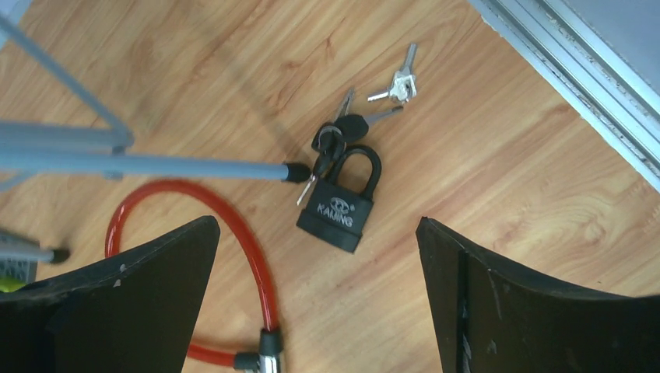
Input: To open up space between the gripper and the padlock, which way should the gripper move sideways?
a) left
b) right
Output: a) left
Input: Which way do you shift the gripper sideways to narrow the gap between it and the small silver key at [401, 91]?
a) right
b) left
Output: a) right
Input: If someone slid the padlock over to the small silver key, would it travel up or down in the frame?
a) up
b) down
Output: a) up
